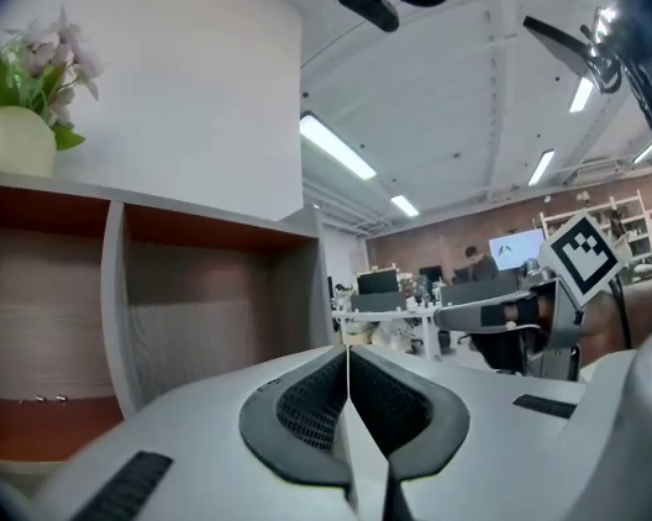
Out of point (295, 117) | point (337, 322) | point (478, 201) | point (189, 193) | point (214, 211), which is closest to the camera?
point (214, 211)

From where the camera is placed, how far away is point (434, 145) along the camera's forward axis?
6.670 feet

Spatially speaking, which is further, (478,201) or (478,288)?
(478,201)

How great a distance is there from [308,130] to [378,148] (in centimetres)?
119.9

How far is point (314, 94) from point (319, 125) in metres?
0.426

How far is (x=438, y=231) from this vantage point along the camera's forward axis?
12.604 feet

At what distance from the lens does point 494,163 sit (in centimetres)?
216.4

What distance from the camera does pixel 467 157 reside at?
219.1 cm

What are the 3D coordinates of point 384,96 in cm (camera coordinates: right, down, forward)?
(54.3, -158.7, 140.2)

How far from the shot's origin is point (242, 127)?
360mm

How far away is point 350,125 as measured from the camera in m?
1.769

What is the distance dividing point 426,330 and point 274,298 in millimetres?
2140

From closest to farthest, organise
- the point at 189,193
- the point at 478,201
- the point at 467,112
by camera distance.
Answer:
1. the point at 189,193
2. the point at 467,112
3. the point at 478,201

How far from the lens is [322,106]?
1.513 meters

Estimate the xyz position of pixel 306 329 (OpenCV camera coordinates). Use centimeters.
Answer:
(-3.3, 11.7, 30.8)

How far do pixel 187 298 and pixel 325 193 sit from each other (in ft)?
10.046

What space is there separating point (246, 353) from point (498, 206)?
5.039 m

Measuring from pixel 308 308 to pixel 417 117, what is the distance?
237.0cm

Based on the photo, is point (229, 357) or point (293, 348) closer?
point (229, 357)

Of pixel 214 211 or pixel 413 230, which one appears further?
pixel 413 230

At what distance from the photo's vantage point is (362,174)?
2.031 m

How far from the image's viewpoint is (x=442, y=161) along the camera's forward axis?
7.638 feet

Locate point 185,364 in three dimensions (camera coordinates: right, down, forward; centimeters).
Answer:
(-20.1, 14.8, 21.4)
